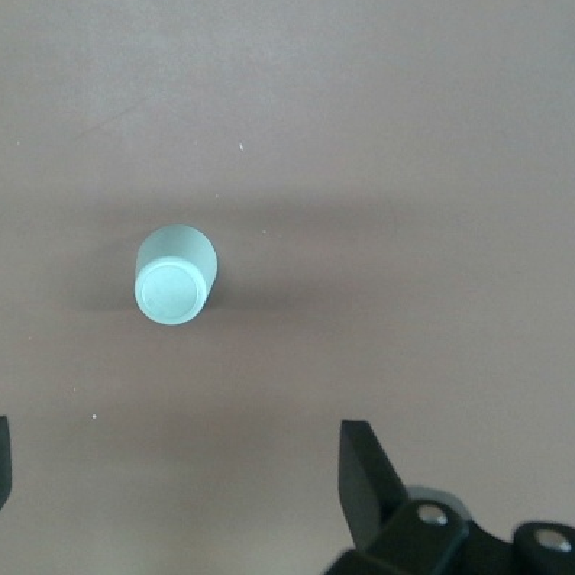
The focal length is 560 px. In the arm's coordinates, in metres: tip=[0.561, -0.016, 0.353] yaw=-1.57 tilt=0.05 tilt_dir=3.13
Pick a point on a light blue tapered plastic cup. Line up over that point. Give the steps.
Light blue tapered plastic cup: pixel (177, 259)
Spot straight below the gripper: (202, 230)
Offset right in the image ≈ -0.019 m
Offset up in the image ≈ -0.010 m
Image right, in the arm's axes = (cos(yaw), sin(yaw)) = (cos(-1.57), sin(-1.57)) = (0.001, -1.000)
Image up, in the arm's axes = (-sin(yaw), cos(yaw)) = (1.000, 0.001)
Move = offset right * image right + offset up * image up = -0.019 * (0.001, -1.000) + (-0.010) * (1.000, 0.001) = (-0.010, 0.019) m
New position = tip + move = (0.561, -0.016) + (-0.010, 0.019) = (0.551, 0.003) m
Length of the move = sqrt((-0.010)^2 + 0.019^2) = 0.021 m
Lined up before moving (within 0.02 m)? 0.021 >= 0.02, so no
